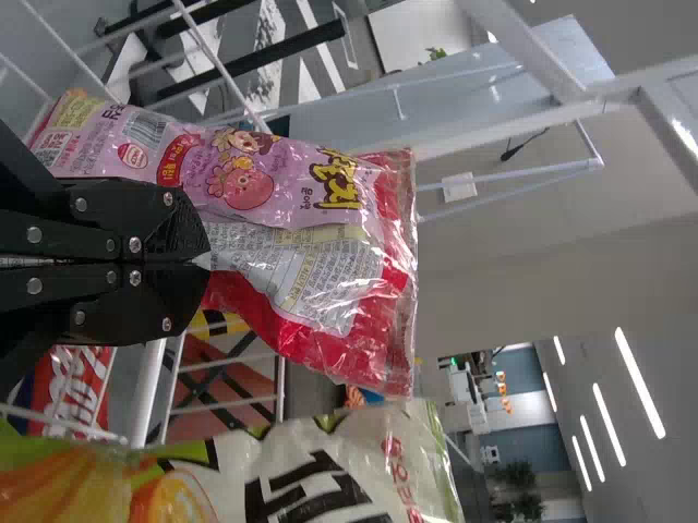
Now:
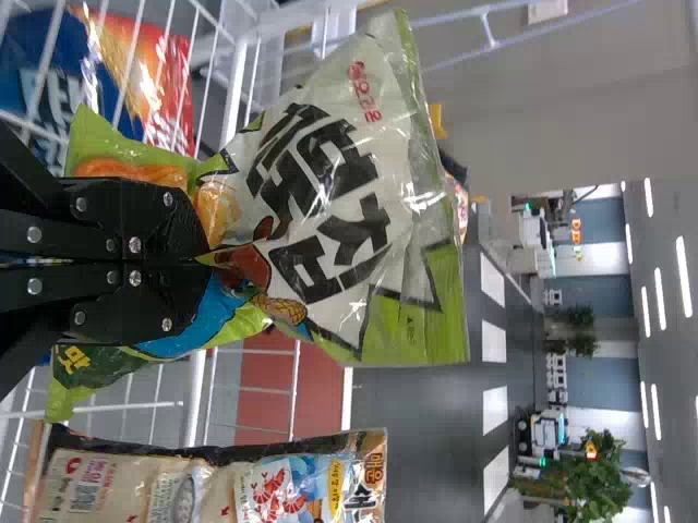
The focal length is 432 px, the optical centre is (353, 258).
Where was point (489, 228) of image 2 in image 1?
[420, 385]
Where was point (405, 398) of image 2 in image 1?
out of view
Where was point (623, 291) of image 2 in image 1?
[555, 442]
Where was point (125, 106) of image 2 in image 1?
hidden
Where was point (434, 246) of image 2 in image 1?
moved
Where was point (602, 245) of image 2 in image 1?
[527, 395]
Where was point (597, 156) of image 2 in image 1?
[521, 316]
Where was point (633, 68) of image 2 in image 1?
[540, 239]
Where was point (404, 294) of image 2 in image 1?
moved
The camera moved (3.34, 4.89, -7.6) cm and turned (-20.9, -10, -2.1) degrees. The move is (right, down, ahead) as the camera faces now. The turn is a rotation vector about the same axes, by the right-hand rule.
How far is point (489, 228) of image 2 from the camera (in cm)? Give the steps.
In image 1: (420, 385)
Lens distortion: small
Without the rotation = (420, 385) rotated by (20.9, 10, 2.1) degrees = (495, 229)
Disparity in x = 495 − 489 = 6 px, too small to triangulate
Depth by eye ≈ 597.6 cm
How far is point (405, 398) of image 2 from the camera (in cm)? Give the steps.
In image 1: out of view, so can't triangulate
Depth by eye ≈ 334.6 cm
